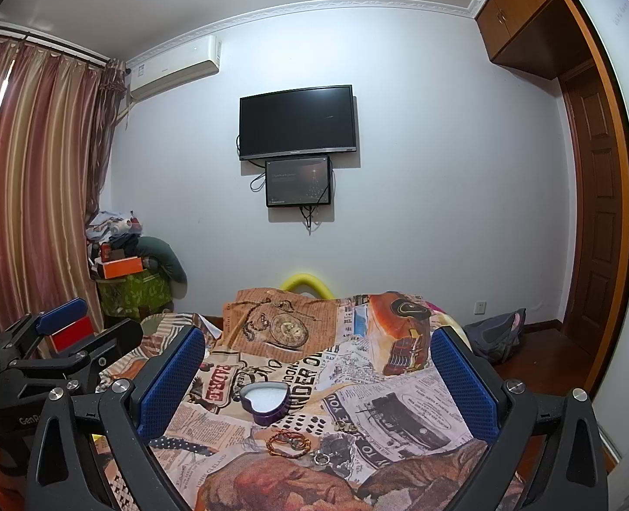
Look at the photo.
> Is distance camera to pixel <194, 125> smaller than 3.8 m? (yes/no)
yes
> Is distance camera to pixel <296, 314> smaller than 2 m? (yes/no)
yes
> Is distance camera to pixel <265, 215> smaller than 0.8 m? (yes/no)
no
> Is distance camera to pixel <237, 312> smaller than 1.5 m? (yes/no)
yes
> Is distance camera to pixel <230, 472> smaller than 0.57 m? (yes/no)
yes
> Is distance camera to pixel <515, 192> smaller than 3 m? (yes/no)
yes
